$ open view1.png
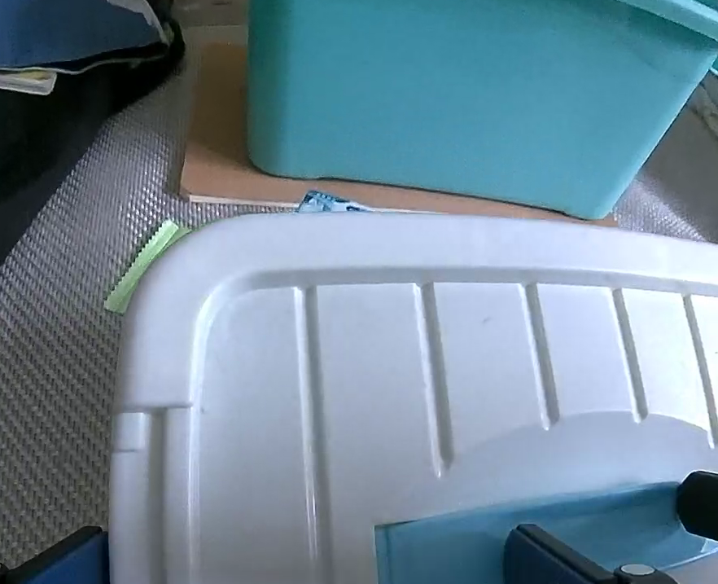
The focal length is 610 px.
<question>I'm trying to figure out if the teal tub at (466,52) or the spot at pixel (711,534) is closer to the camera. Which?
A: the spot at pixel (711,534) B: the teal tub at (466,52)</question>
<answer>A</answer>
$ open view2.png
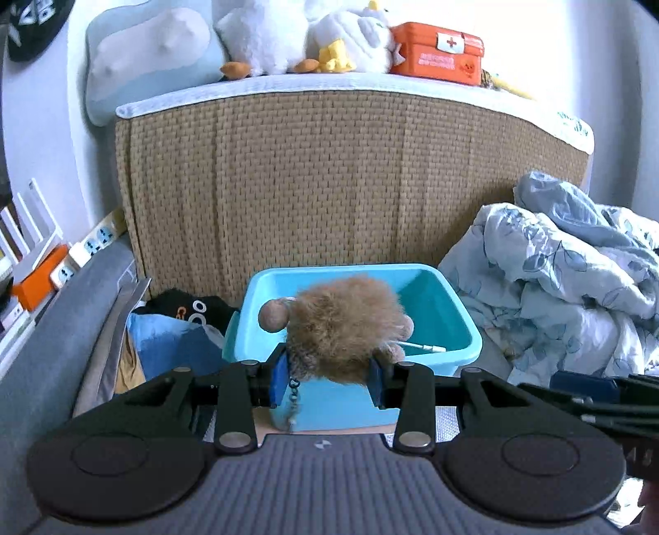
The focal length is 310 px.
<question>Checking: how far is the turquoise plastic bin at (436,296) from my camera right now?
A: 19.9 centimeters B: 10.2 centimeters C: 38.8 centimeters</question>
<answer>C</answer>
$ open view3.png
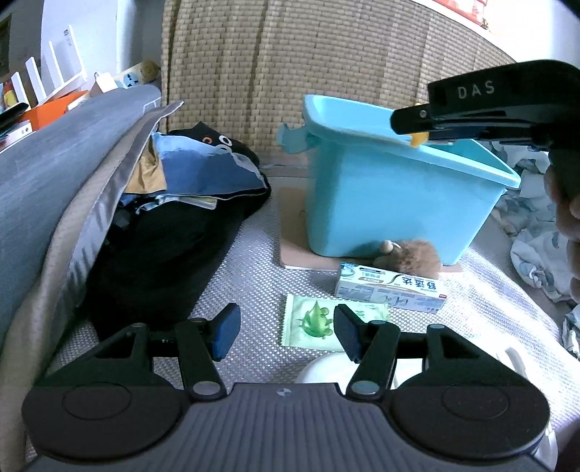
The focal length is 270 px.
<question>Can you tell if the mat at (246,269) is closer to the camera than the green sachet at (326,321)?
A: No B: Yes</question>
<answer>A</answer>
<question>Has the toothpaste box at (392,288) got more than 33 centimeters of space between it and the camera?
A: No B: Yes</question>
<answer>A</answer>
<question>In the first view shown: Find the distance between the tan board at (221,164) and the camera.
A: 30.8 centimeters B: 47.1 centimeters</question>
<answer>A</answer>
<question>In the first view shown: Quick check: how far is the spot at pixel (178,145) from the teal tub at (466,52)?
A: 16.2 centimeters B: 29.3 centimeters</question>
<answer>A</answer>
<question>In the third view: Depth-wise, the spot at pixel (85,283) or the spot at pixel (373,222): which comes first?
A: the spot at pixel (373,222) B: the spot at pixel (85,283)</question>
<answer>B</answer>
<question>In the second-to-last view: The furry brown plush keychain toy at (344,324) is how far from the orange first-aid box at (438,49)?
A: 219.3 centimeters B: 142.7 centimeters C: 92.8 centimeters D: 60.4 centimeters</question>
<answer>D</answer>
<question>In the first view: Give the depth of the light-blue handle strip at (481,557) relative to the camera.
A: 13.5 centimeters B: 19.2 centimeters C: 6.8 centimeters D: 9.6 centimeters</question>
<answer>A</answer>
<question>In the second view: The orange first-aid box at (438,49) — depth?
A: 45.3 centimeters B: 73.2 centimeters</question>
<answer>A</answer>
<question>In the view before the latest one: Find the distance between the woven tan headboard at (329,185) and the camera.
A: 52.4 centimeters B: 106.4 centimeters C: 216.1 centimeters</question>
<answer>A</answer>
